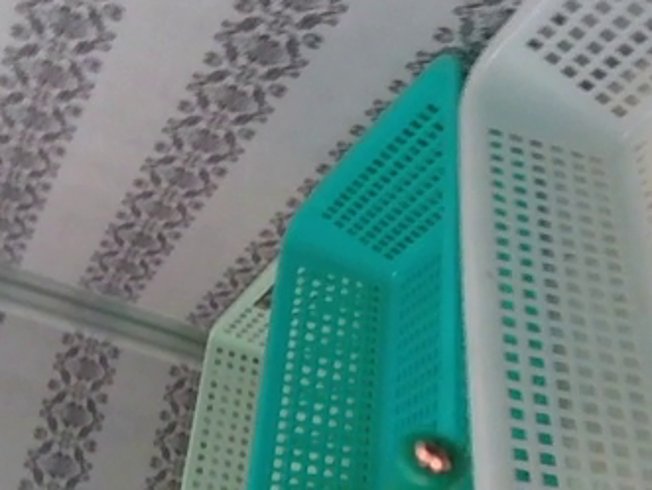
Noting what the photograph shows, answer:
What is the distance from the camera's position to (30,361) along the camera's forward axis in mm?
879

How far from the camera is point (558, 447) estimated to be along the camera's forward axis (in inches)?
14.01

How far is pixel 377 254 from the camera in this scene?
0.708 meters

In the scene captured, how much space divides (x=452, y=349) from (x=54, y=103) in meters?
0.437

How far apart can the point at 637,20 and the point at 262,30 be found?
26.7 centimetres

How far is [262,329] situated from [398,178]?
12.65 inches

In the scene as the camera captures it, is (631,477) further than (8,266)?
No

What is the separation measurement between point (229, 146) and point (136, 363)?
365 millimetres

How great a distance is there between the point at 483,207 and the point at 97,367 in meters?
0.618

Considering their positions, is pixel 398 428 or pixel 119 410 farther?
pixel 119 410

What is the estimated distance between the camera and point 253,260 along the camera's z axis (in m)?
0.838

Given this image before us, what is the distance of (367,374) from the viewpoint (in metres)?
0.659

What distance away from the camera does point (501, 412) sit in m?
0.358

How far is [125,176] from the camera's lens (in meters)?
0.745

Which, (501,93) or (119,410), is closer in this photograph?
(501,93)

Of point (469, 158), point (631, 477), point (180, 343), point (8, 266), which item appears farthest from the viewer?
point (180, 343)

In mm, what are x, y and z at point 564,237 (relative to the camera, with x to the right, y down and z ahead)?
(136, -4, 441)

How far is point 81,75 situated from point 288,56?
17.2 cm

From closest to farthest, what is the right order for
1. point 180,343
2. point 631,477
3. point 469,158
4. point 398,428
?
point 631,477, point 469,158, point 398,428, point 180,343

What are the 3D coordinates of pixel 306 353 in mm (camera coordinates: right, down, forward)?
(-16, 92, 652)

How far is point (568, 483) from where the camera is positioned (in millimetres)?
345

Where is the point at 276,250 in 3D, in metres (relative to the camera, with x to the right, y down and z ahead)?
(-0.051, 0.007, 0.820)

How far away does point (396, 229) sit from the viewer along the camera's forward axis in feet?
2.219
